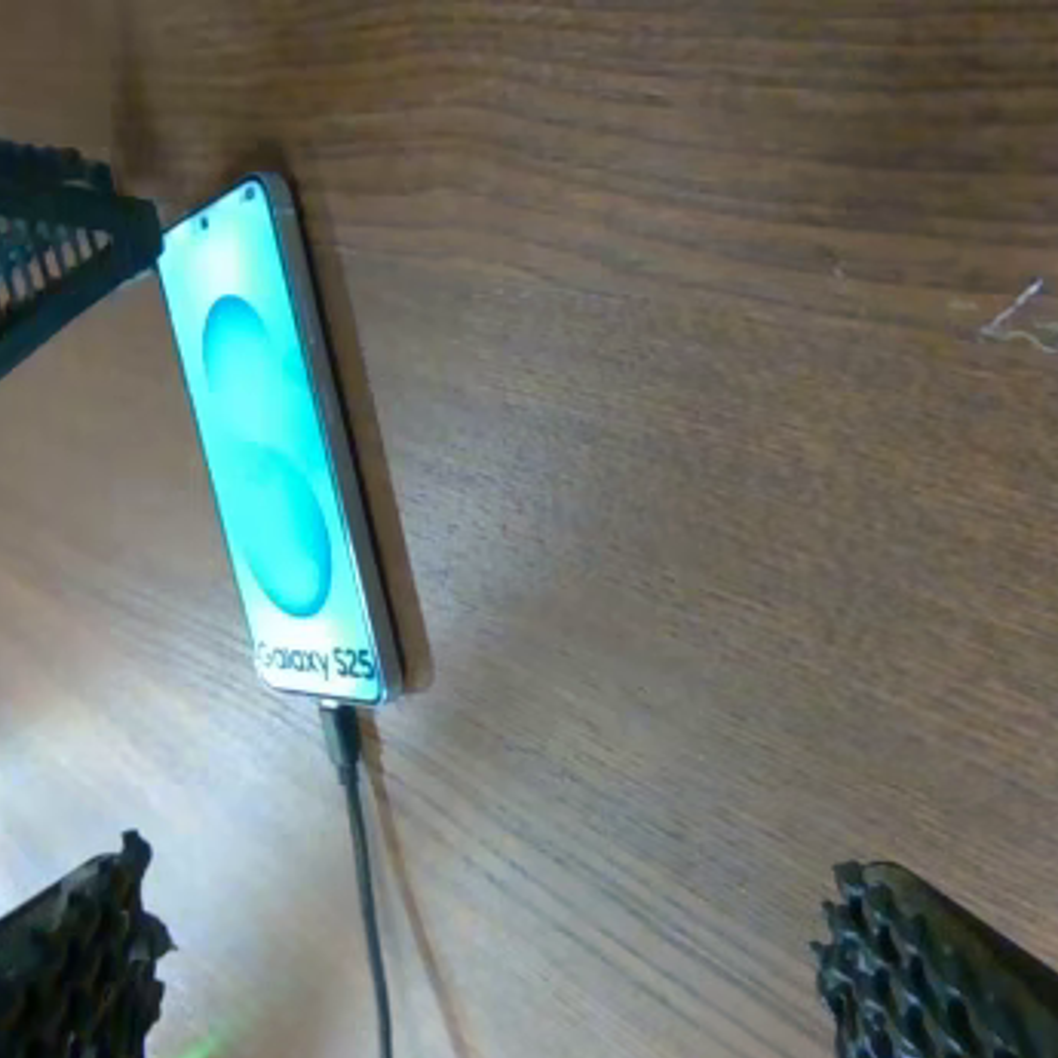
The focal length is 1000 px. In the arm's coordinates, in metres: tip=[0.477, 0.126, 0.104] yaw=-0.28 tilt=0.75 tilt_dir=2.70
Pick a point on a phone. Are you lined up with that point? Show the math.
Phone: at (234, 265)
Going straight down, the gripper lands at: (931, 604)
Error right in the image ~ -0.193 m
Error up in the image ~ 0.050 m
Image right, in the arm's axes = (cos(yaw), sin(yaw)) = (cos(-0.28), sin(-0.28)) = (0.961, -0.276)
Image up, in the arm's axes = (-sin(yaw), cos(yaw)) = (0.276, 0.961)
Move = error right * image right + error up * image up = -0.193 * (0.961, -0.276) + 0.050 * (0.276, 0.961) = (-0.172, 0.101) m
Goal = tip + move = (0.477, 0.126) + (-0.172, 0.101) = (0.305, 0.227) m
Distance to move = sqrt((-0.172)**2 + 0.101**2) = 0.199 m
Lined up (within 0.02 m)? 0.199 >= 0.02, so no
